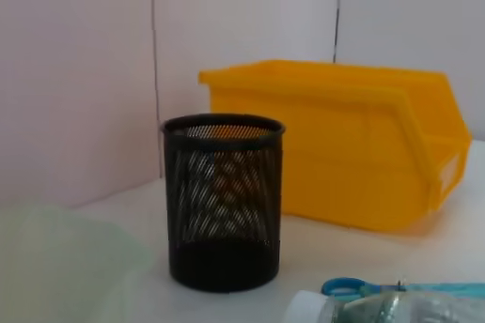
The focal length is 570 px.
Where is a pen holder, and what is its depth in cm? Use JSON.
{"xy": [222, 203], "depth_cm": 36.1}
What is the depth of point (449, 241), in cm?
47.0
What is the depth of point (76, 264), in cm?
34.2
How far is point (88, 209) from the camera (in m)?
0.509
